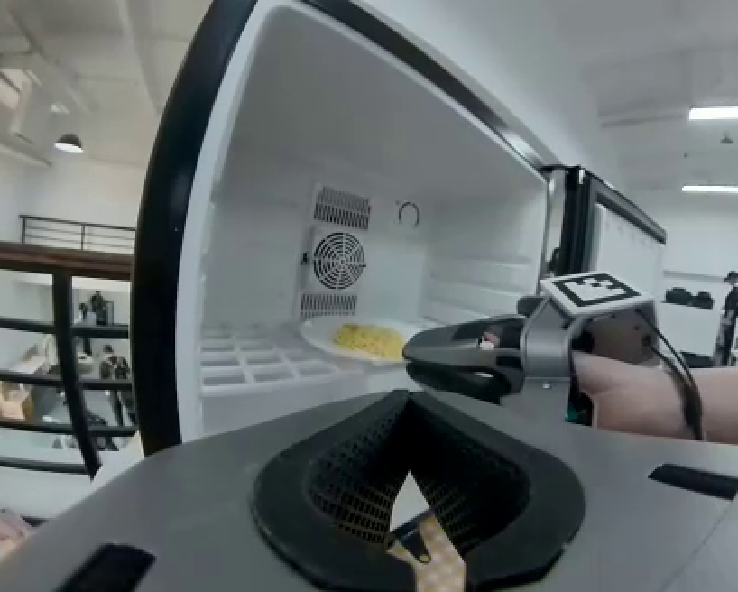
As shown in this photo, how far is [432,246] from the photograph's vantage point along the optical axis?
1.528ft

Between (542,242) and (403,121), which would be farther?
(542,242)

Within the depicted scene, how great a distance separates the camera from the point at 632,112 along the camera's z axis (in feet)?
6.623

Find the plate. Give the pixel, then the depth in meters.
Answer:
[361,338], 0.287 meters

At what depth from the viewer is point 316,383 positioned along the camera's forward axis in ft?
0.692

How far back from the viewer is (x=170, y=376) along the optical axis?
0.120 meters

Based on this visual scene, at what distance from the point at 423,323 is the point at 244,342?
0.942 ft

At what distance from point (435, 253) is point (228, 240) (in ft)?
1.061

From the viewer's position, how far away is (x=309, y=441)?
0.075 meters

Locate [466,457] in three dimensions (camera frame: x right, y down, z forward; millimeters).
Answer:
(28, 50, 75)

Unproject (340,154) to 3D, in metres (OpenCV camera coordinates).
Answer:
(-0.040, -0.177, 0.315)

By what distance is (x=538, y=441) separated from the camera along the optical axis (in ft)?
0.208

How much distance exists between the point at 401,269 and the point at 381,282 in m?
0.044

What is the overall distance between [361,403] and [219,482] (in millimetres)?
58

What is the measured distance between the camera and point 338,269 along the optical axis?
1.259 feet

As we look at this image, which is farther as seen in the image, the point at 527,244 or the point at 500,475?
the point at 527,244

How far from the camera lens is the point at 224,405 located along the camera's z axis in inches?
6.88

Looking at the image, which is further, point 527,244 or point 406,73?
point 527,244
